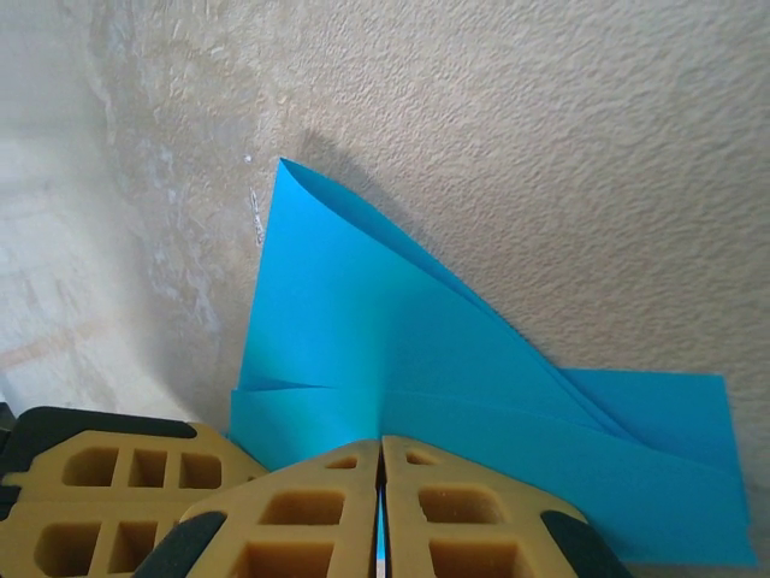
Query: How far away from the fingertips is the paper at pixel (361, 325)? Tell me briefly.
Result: About 2.9 cm from the paper at pixel (361, 325).
